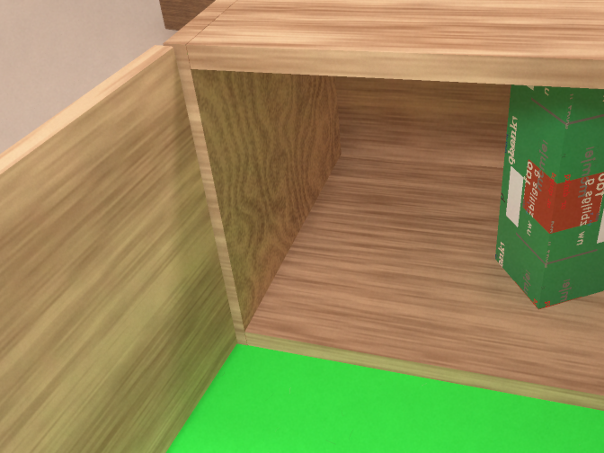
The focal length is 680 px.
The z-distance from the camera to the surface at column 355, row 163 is 30.7 inches.
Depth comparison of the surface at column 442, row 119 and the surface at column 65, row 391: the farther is the surface at column 442, row 119.
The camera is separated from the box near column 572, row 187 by 19.5 inches.
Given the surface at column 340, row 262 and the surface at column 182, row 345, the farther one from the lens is the surface at column 340, row 262.
